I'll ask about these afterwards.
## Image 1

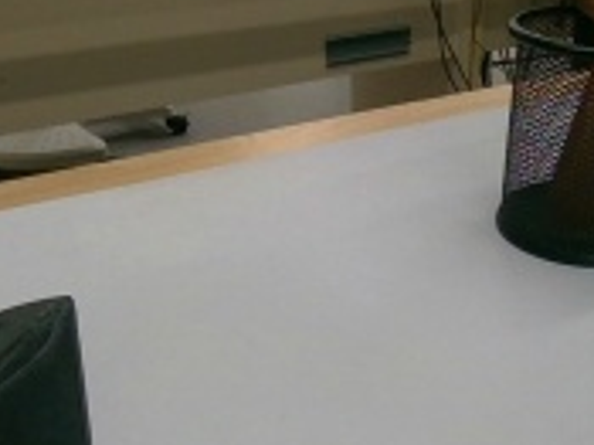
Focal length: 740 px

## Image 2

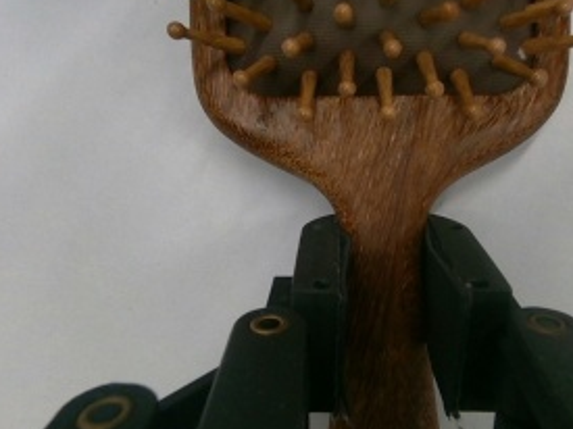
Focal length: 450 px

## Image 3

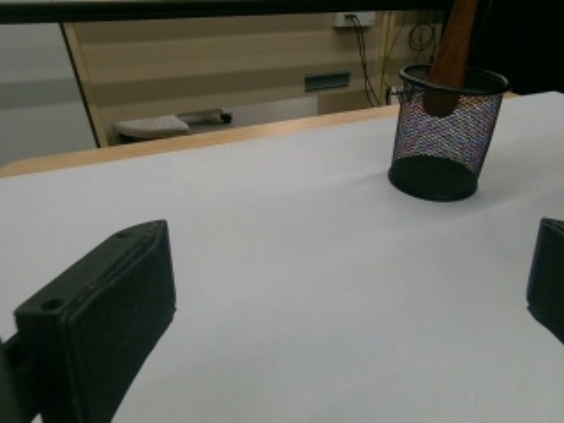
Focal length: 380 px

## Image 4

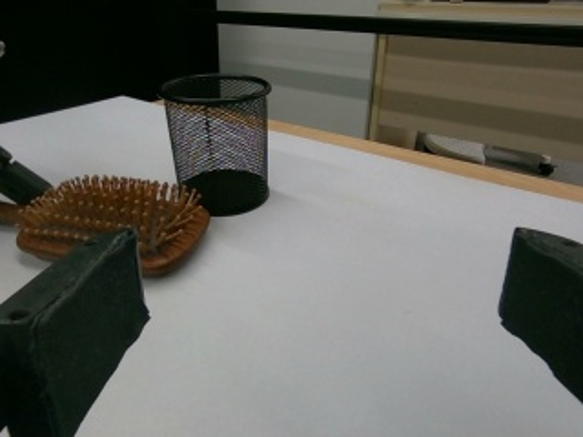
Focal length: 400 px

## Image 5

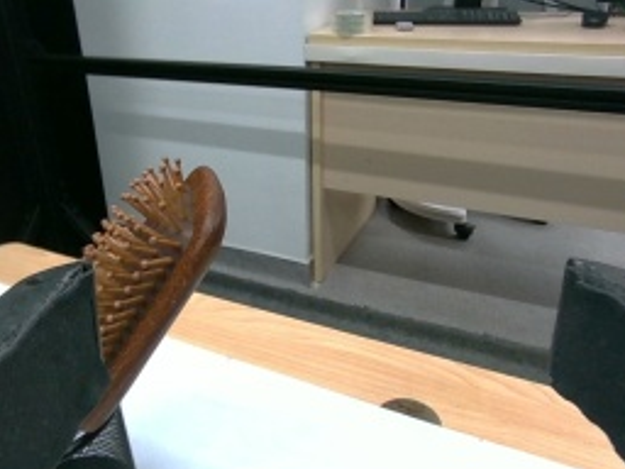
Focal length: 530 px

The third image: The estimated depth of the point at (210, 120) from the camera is 2.202m.
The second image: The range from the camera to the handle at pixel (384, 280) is 0.084m.
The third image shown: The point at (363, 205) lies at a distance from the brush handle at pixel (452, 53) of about 0.150m.
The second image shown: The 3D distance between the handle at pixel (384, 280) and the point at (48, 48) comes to 0.102m.
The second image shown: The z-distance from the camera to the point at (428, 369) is 0.084m.
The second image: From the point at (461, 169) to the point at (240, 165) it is 0.054m.
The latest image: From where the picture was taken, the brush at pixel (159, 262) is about 0.209m away.
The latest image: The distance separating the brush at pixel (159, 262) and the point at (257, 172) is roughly 1.372m.
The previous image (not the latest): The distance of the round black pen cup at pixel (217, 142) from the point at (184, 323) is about 0.142m.
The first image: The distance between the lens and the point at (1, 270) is 0.354m.
